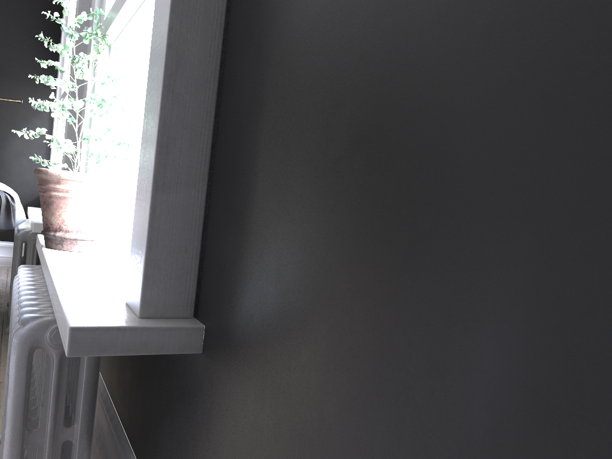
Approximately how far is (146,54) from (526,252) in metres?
2.73

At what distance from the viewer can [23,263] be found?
4526 millimetres

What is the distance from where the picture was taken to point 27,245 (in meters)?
4.06

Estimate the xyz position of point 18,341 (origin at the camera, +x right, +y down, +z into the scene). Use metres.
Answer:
(-0.82, 0.29, 1.52)

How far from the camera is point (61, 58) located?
5048 millimetres

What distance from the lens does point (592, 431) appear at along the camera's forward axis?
423 mm

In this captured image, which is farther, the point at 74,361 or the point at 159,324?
the point at 74,361

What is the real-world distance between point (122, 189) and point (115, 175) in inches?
3.1

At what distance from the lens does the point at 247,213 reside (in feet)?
3.55

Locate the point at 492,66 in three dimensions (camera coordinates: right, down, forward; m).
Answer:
(0.19, -0.18, 0.54)

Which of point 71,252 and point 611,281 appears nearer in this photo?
point 611,281

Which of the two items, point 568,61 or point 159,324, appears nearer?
point 568,61

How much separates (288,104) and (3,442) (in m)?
1.33

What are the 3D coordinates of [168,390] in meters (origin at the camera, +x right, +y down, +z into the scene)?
(-0.39, 0.42, 1.49)

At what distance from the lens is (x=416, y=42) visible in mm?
651

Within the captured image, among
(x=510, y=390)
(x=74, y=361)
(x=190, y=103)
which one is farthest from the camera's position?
(x=74, y=361)

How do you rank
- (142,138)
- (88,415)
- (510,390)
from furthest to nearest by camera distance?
(88,415) → (142,138) → (510,390)

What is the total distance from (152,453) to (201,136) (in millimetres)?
961

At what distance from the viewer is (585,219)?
44 cm

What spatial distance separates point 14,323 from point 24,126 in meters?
6.16

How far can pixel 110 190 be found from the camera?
92.1 inches

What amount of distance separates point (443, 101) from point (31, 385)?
6.29 ft

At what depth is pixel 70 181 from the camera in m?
2.22
